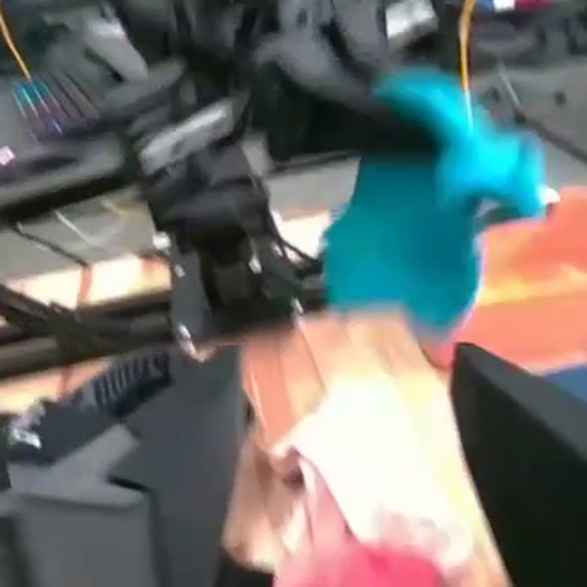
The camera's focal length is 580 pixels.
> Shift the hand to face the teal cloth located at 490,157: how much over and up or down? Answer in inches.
The offset is 2.2 inches right and 0.8 inches up.
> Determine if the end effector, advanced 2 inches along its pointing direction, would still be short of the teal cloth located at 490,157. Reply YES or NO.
YES
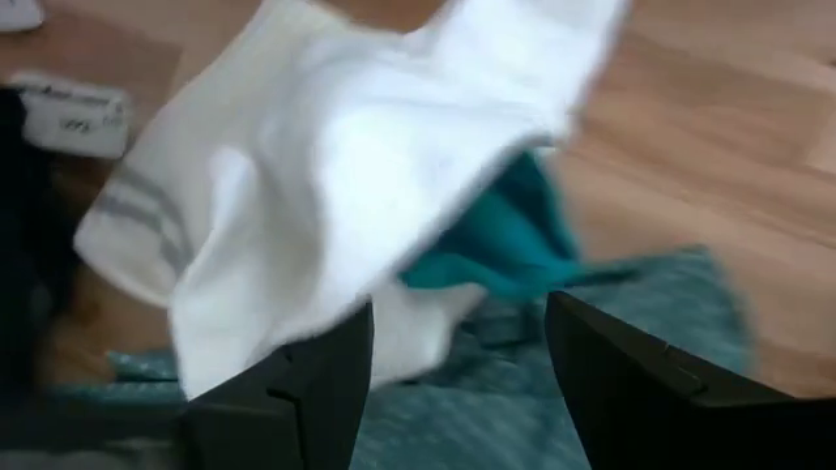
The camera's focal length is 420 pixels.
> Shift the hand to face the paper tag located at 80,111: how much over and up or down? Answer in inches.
The offset is 8.1 inches left and 1.5 inches up.
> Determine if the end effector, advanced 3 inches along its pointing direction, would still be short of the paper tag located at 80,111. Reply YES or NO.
YES
